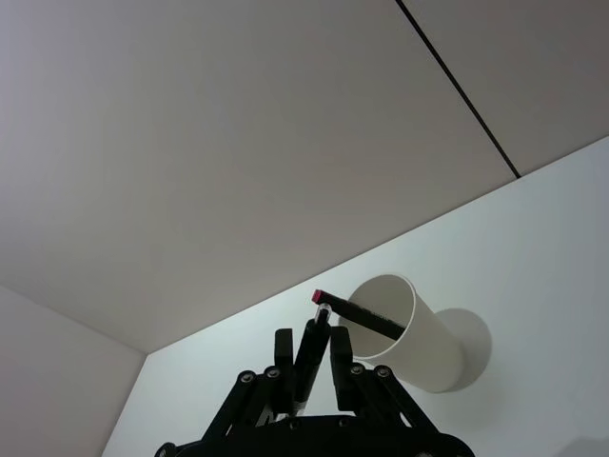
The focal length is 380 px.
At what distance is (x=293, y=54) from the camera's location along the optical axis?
0.399 meters

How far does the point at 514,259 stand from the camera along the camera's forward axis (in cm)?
40.9

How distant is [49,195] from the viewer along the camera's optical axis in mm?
598

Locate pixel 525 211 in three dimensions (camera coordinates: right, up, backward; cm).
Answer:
(26.1, 2.0, -43.4)

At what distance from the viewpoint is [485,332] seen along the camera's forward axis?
0.383 m

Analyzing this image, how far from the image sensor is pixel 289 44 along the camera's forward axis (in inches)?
15.41

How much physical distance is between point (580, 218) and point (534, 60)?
0.167 metres

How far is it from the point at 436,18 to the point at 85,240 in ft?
2.117

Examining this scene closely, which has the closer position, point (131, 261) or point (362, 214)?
point (362, 214)

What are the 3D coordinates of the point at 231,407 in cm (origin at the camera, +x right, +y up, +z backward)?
(-2.6, -6.6, -13.9)

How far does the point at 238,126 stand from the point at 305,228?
7.64 inches

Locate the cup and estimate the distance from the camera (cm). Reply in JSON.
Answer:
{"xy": [419, 344], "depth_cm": 32.0}

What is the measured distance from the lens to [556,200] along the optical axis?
0.415 meters

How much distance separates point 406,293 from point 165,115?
360mm

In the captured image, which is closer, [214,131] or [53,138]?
[214,131]

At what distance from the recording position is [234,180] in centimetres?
53.4

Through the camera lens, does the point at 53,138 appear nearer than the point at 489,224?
No

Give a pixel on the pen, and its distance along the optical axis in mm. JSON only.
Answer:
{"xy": [306, 366], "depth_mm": 157}

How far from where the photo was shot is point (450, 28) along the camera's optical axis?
36.0 centimetres
